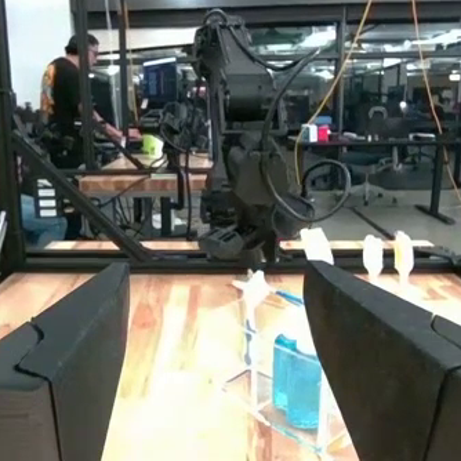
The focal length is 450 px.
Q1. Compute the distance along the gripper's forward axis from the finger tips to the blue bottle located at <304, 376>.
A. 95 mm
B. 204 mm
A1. B

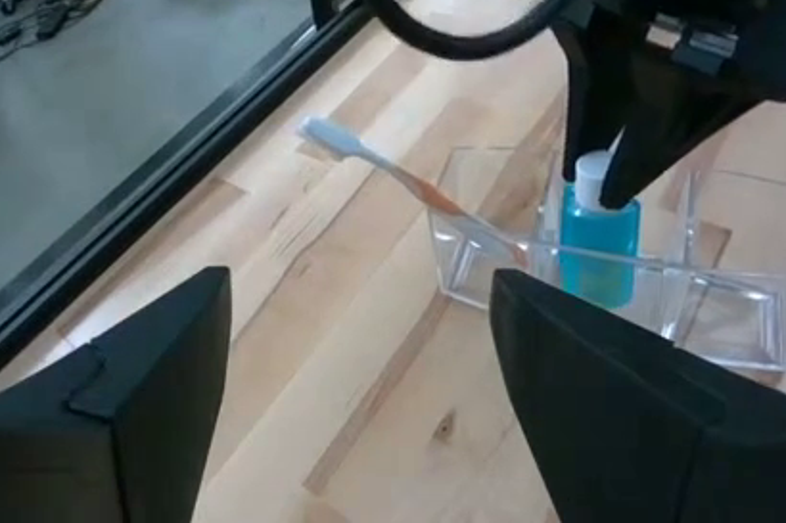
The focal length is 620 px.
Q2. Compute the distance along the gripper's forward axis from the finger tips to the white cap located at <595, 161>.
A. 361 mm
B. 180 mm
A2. B

